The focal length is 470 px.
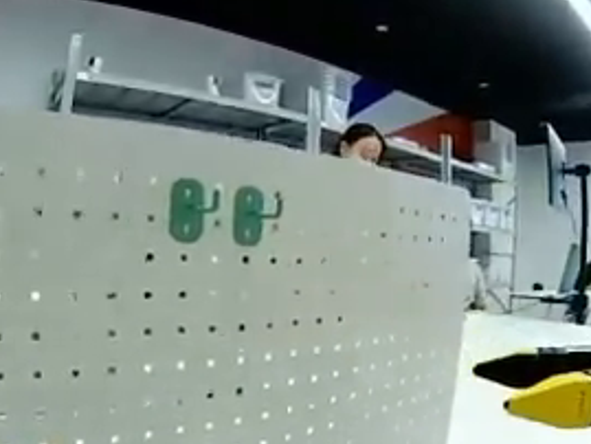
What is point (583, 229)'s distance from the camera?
1968 mm

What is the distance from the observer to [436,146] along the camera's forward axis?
4.75 m

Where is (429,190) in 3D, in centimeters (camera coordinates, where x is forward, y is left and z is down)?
(49.3, -14.6, -3.6)

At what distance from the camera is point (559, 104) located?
4.47 m

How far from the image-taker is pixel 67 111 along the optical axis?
1.96m

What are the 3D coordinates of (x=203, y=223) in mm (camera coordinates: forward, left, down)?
(325, 65, 1)

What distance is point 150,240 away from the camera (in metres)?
0.30

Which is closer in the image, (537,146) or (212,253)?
(212,253)

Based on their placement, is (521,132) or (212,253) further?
(521,132)

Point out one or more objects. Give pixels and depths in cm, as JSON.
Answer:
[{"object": "white pegboard mounting plate", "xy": [56, 357], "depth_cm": 25.8}]

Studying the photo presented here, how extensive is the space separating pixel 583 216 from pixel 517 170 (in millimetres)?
3587

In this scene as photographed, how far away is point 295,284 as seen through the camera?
0.38m

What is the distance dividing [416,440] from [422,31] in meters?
3.45

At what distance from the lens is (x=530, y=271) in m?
4.95

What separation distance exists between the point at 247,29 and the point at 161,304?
3.31 meters

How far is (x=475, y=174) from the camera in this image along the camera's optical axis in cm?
408.2

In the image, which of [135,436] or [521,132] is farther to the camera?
[521,132]

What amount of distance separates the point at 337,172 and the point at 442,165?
308.5 cm
